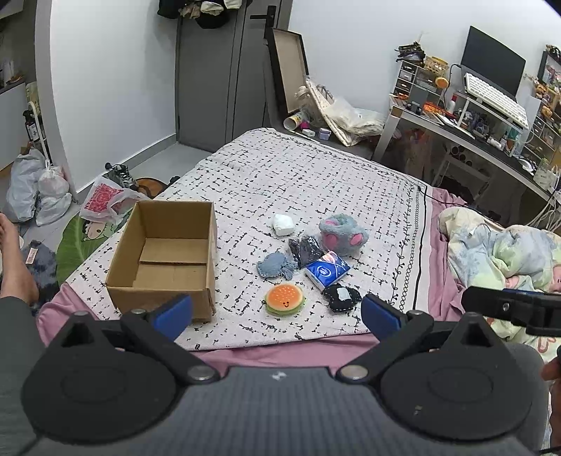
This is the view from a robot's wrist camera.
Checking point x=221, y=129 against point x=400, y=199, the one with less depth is point x=400, y=199.
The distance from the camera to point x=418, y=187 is 0.782 metres.
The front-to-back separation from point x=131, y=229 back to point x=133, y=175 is 1.011 metres.
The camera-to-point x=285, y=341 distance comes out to 0.360 metres.
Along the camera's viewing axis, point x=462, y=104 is 0.862 metres out.
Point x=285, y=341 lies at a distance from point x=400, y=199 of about 0.549 metres.
